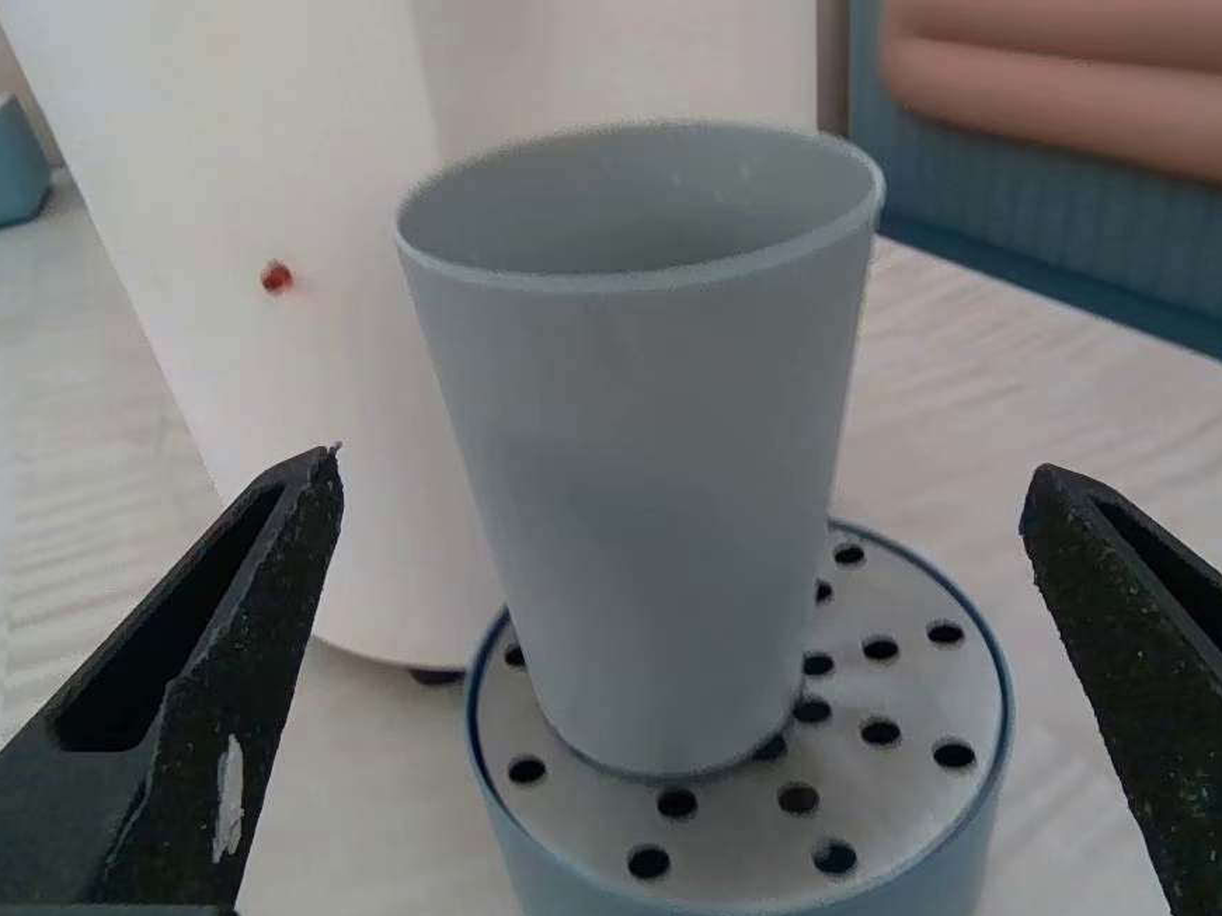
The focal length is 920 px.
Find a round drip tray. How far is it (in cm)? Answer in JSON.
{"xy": [776, 871], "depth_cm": 16.9}
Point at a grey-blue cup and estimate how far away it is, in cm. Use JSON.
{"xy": [602, 341], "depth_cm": 12.3}
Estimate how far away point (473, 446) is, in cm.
15.2
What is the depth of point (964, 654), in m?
0.203
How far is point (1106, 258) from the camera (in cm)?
105.4
